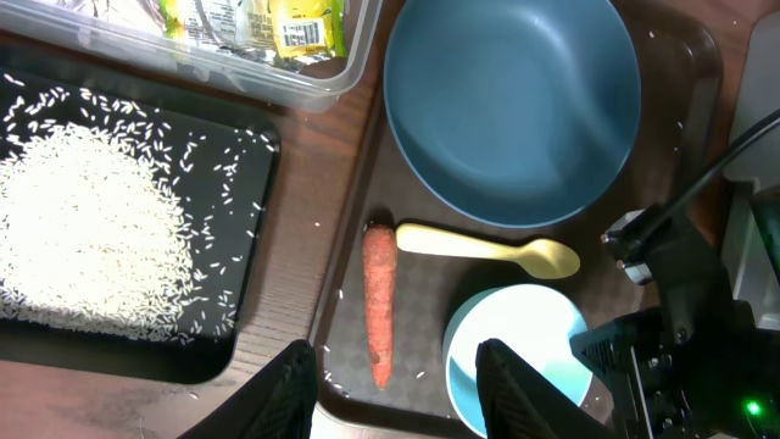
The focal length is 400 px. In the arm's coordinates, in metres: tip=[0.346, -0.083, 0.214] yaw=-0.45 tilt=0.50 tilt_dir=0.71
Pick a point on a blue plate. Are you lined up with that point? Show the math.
Blue plate: at (513, 93)
Where the gripper would land: (331, 261)
Gap right in the image ~ 0.150 m
Gap up in the image ~ 0.142 m
Image right, in the arm's axes = (cos(yaw), sin(yaw)) = (cos(-0.45), sin(-0.45)) = (0.900, -0.435)
Image up, in the arm's axes = (-sin(yaw), cos(yaw)) = (0.435, 0.900)
Move = gap right * image right + gap up * image up = 0.150 * (0.900, -0.435) + 0.142 * (0.435, 0.900) = (0.197, 0.063) m
New position = tip + move = (0.346, -0.083) + (0.197, 0.063) = (0.543, -0.020) m
Distance to move = sqrt(0.197**2 + 0.063**2) = 0.207 m
Lined up (within 0.02 m)? 0.207 >= 0.02, so no
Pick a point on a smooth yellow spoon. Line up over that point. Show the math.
Smooth yellow spoon: at (545, 257)
Where the gripper would land: (331, 261)
Gap right in the image ~ 0.177 m
Gap up in the image ~ 0.002 m
Image right, in the arm's axes = (cos(yaw), sin(yaw)) = (cos(-0.45), sin(-0.45)) = (0.900, -0.435)
Image up, in the arm's axes = (-sin(yaw), cos(yaw)) = (0.435, 0.900)
Move = gap right * image right + gap up * image up = 0.177 * (0.900, -0.435) + 0.002 * (0.435, 0.900) = (0.160, -0.075) m
New position = tip + move = (0.346, -0.083) + (0.160, -0.075) = (0.506, -0.158) m
Distance to move = sqrt(0.160**2 + (-0.075)**2) = 0.177 m
Lined up before moving (within 0.02 m)? 0.177 >= 0.02, so no
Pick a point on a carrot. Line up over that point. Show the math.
Carrot: at (380, 250)
Where the gripper would land: (331, 261)
Gap right in the image ~ 0.034 m
Gap up in the image ~ 0.011 m
Image right, in the arm's axes = (cos(yaw), sin(yaw)) = (cos(-0.45), sin(-0.45)) = (0.900, -0.435)
Image up, in the arm's axes = (-sin(yaw), cos(yaw)) = (0.435, 0.900)
Move = gap right * image right + gap up * image up = 0.034 * (0.900, -0.435) + 0.011 * (0.435, 0.900) = (0.035, -0.005) m
New position = tip + move = (0.346, -0.083) + (0.035, -0.005) = (0.381, -0.088) m
Distance to move = sqrt(0.035**2 + (-0.005)**2) = 0.035 m
Lined up before moving (within 0.02 m)? 0.035 >= 0.02, so no
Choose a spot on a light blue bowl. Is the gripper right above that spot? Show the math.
Light blue bowl: at (524, 315)
Where the gripper would land: (331, 261)
Gap right in the image ~ 0.151 m
Gap up in the image ~ -0.042 m
Image right, in the arm's axes = (cos(yaw), sin(yaw)) = (cos(-0.45), sin(-0.45)) = (0.900, -0.435)
Image up, in the arm's axes = (-sin(yaw), cos(yaw)) = (0.435, 0.900)
Move = gap right * image right + gap up * image up = 0.151 * (0.900, -0.435) + (-0.042) * (0.435, 0.900) = (0.118, -0.103) m
New position = tip + move = (0.346, -0.083) + (0.118, -0.103) = (0.464, -0.186) m
Distance to move = sqrt(0.118**2 + (-0.103)**2) = 0.157 m
Lined up (within 0.02 m)? 0.157 >= 0.02, so no
